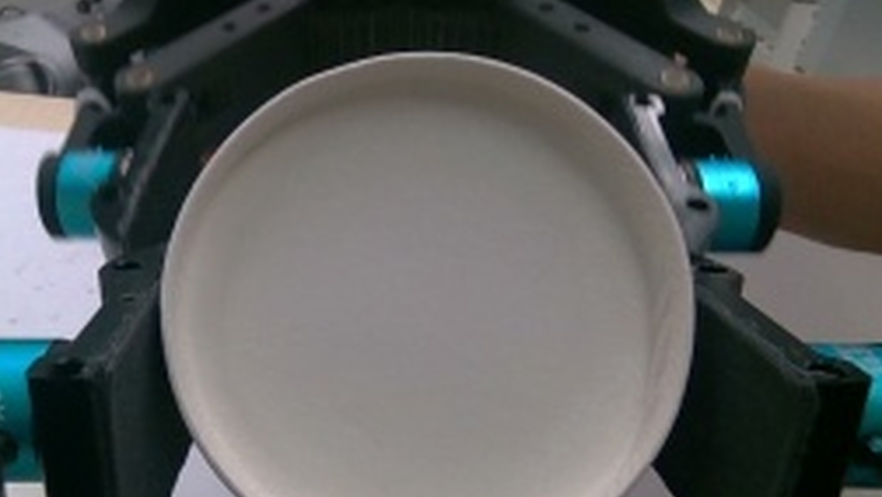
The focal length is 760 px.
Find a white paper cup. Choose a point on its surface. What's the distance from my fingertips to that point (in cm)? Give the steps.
Where the fingertips would meet: pixel (408, 340), depth ≈ 11.4 cm
White paper cup: pixel (428, 285), depth ≈ 8.0 cm
Forward = object depth - fingertip depth = 8.0 - 11.4 = -3.4 cm
Right of the fingertips ≈ -0.1 cm
Down from the fingertips ≈ -0.8 cm
Straight-line distance = √(forward² + right² + down²) = √((-3.4)² + (-0.1)² + (-0.8)²) = 3.5 cm
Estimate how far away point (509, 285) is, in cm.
8.0
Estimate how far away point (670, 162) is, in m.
0.125
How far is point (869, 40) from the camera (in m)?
3.627
